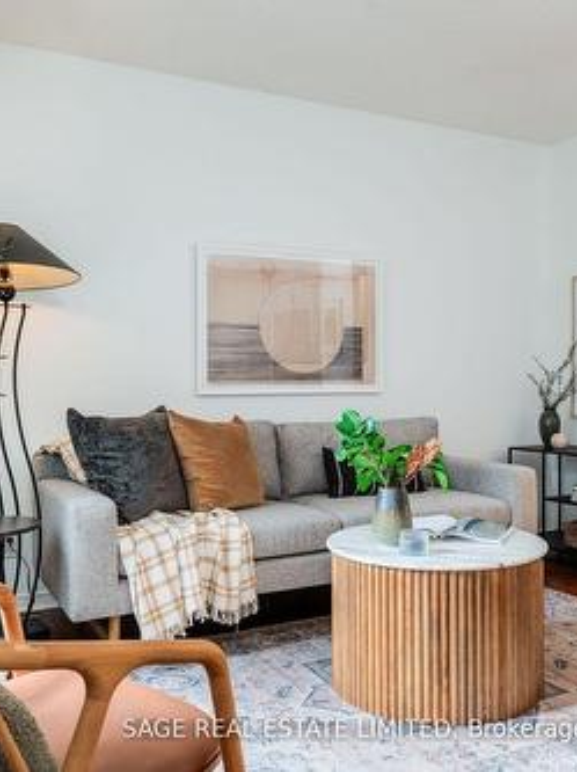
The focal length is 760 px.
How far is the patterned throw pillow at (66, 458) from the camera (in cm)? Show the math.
Edges: (43, 444), (88, 482)
Real size ≈ 25.5 cm
Size in the image = √((88 − 43)² + (482 − 444)²) = 59 px
Depth = focal length × real size ÷ size in the image = 760 × 25.5 ÷ 59 = 328.5 cm
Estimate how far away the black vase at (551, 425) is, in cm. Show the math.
Edges: (549, 407), (549, 449)
Real size ≈ 25.6 cm
Size in the image = 449 − 407 = 42 px
Depth = focal length × real size ÷ size in the image = 760 × 25.6 ÷ 42 = 463.2 cm
